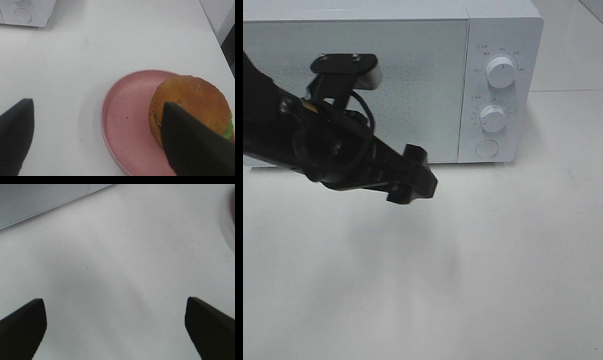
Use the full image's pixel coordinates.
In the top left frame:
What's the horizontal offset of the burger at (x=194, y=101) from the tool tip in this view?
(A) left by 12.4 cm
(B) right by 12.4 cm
B
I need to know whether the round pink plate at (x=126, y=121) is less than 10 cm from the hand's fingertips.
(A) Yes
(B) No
B
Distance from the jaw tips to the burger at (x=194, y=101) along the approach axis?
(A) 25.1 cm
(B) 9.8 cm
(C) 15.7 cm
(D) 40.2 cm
C
